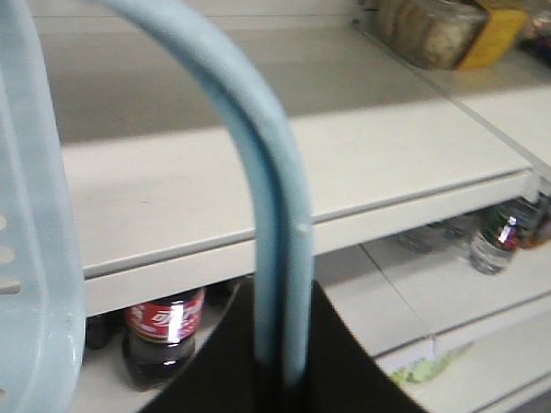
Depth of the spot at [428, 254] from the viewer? 888 millimeters
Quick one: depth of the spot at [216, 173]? 456 millimeters
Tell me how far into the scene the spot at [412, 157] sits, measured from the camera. 542 millimeters
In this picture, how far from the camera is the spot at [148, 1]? 80 millimeters
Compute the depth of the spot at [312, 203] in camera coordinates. 448 millimeters
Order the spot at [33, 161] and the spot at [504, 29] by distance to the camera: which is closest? The spot at [33, 161]
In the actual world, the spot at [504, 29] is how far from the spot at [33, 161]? 653 millimeters
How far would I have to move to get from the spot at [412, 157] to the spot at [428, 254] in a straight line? 385 millimeters
